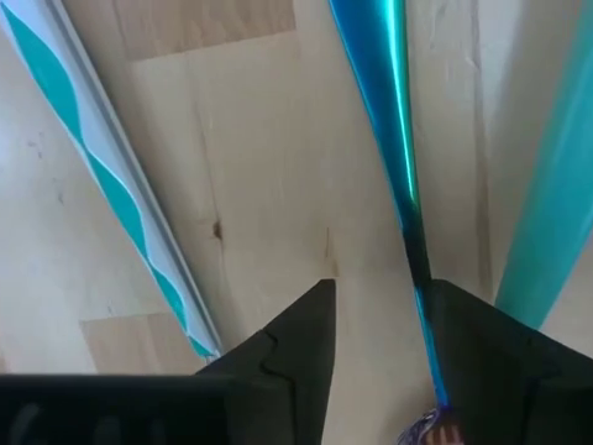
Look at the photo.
- Seen from behind a backlit sign showing this photo, does the white-and-teal striped handle seen at (96, 161) appear to the right or left of the plain teal handle seen at (592, 136)?
1: right 2: left
- 1
- After a quarter turn to the left, which edge would the white-and-teal striped handle seen at (96, 161) be closer to, the top or bottom?
1: top 2: bottom
- 2
- Facing the same way as the lens, would the plain teal handle seen at (592, 136) be off to your left or right?
1: right 2: left
- 1
